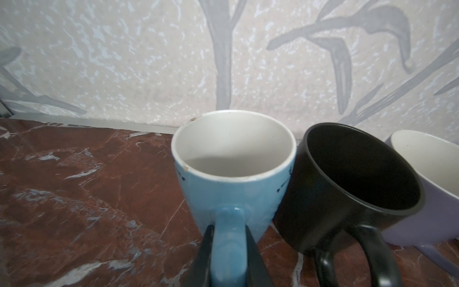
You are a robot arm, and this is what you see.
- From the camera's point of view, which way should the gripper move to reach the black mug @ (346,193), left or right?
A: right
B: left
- A
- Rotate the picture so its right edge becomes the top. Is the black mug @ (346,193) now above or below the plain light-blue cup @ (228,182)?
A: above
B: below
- A
